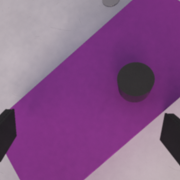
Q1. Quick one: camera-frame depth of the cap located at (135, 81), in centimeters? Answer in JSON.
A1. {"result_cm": 12.3}

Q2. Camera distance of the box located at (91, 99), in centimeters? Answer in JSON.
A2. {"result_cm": 14.9}

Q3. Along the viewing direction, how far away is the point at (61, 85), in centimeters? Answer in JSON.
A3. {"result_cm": 15.8}

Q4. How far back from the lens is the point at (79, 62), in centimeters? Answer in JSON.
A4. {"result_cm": 16.0}

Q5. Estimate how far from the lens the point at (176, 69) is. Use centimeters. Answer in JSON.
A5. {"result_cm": 14.2}

